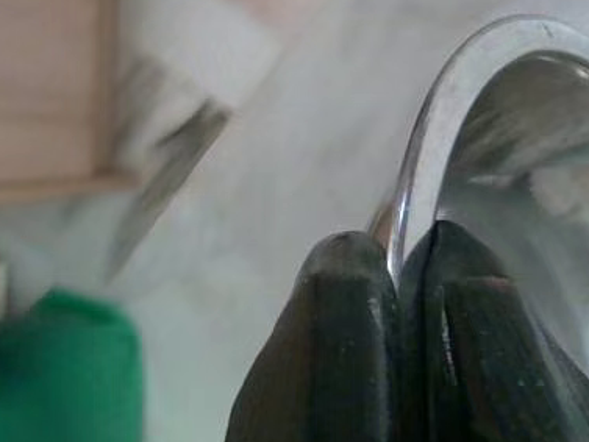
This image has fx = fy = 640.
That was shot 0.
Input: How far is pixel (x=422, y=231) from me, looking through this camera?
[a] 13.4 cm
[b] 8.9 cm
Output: b
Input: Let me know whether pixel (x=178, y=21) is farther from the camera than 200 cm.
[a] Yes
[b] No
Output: b
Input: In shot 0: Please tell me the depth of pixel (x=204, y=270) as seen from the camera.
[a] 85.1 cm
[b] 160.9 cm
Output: a
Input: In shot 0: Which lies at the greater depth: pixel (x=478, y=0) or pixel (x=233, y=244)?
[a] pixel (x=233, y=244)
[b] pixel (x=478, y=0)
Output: a
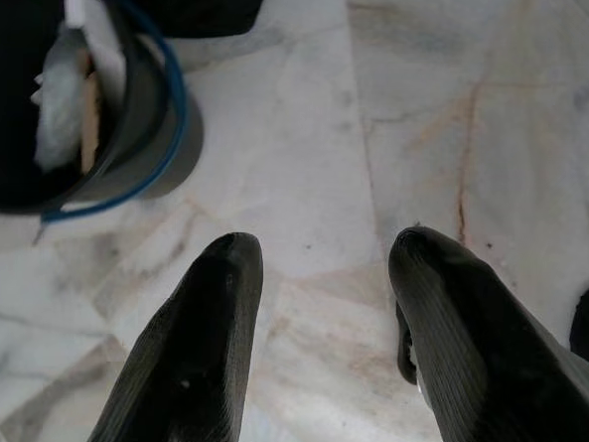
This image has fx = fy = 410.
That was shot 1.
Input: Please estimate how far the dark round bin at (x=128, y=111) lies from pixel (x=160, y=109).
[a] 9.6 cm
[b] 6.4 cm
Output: a
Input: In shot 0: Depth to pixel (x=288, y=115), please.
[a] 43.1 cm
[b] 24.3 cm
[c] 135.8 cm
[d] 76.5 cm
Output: d
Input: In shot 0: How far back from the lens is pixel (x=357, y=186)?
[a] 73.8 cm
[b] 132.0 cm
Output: a
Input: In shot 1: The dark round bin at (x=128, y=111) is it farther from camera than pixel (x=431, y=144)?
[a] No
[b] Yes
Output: a
